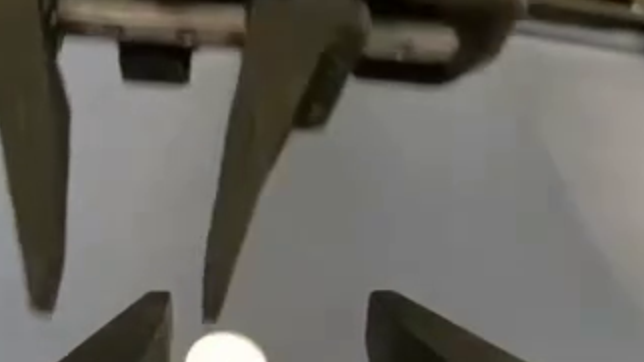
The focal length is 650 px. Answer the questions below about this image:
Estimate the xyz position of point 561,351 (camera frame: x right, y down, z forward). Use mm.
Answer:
(110, 80, 321)

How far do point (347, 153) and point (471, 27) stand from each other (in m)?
0.23

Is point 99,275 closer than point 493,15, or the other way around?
point 493,15

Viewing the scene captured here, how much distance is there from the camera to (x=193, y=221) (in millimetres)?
329

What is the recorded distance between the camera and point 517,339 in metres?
0.32

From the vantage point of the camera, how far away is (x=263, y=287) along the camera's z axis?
0.31 metres

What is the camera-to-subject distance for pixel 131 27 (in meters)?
0.17

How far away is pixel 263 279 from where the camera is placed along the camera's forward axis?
31.1 centimetres

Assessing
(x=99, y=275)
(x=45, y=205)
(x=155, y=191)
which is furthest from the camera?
(x=155, y=191)

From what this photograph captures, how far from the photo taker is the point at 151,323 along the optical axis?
0.289ft

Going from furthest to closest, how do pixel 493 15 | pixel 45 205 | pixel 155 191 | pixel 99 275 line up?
pixel 155 191, pixel 99 275, pixel 493 15, pixel 45 205

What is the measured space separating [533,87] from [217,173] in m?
0.28

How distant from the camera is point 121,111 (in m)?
0.39

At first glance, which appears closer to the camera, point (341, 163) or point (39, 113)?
point (39, 113)

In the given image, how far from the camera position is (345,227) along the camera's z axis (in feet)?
1.16

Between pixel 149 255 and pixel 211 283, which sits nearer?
pixel 211 283

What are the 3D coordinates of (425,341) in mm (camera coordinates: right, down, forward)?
(14, 22, 91)

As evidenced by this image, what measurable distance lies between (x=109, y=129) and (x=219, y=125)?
6.7 cm

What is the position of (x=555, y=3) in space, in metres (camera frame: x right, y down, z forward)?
(0.201, -0.156, 0.620)

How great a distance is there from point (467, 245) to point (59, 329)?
21.6 centimetres

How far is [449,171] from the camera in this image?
1.358 ft

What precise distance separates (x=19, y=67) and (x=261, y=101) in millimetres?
56

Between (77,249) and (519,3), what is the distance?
0.22 metres
